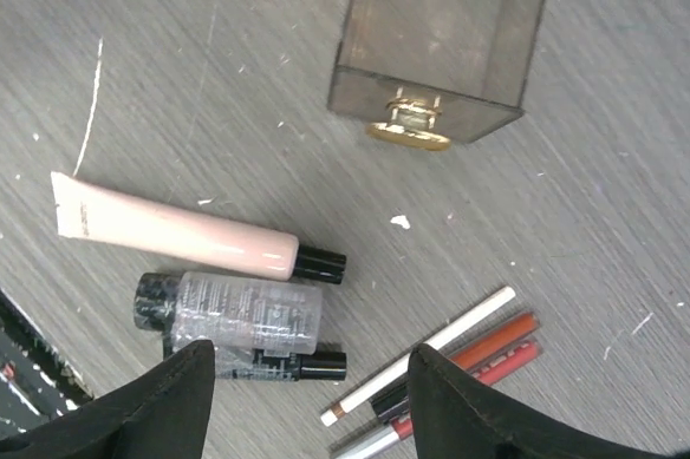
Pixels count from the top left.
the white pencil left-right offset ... 10.1 centimeters to the right
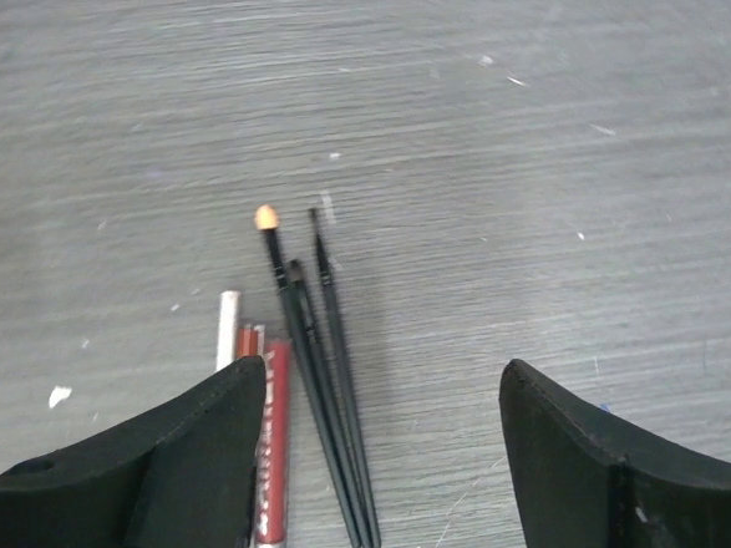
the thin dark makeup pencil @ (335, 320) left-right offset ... 2.2 centimeters to the left
